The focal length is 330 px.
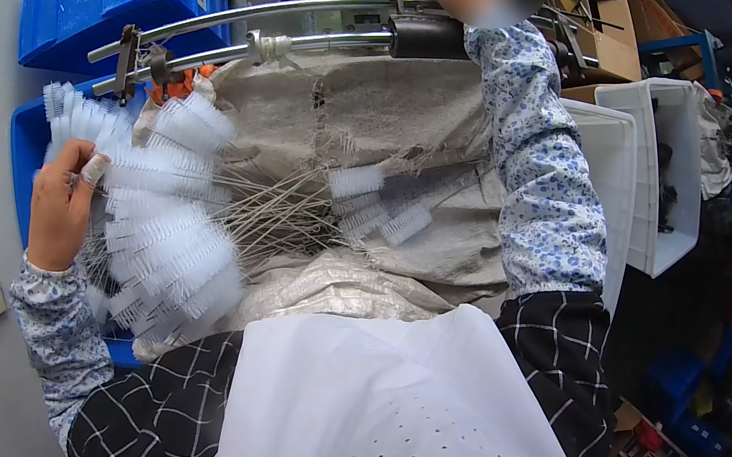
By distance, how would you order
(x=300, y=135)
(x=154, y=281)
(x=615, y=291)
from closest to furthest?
1. (x=154, y=281)
2. (x=300, y=135)
3. (x=615, y=291)

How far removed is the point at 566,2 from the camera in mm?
345

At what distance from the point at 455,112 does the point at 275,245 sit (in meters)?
0.317

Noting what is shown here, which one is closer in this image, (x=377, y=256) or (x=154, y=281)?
(x=154, y=281)

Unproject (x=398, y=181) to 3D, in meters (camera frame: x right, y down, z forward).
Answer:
(0.051, -0.073, 0.515)

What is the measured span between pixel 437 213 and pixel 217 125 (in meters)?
0.334

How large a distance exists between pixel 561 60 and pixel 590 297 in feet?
0.972

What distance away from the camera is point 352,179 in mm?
426

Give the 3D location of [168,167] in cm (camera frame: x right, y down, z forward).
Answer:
(-20.6, -6.5, 30.2)

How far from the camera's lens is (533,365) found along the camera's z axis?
0.205 meters

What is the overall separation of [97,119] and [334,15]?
44.3 centimetres

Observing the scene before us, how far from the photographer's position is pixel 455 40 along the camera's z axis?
0.987 ft

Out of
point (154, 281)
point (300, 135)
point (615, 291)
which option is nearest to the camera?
point (154, 281)

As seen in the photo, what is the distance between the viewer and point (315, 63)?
0.383 meters

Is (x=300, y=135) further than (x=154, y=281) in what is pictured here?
Yes

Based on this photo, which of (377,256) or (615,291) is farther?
(615,291)

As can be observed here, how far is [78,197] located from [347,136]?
1.091 ft

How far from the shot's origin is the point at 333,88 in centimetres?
40.6

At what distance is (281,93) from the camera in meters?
0.394

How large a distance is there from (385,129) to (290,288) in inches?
9.60

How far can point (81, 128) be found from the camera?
405mm

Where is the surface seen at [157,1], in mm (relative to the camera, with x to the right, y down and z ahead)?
(-345, -389, 382)

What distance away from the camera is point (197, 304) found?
0.865 feet
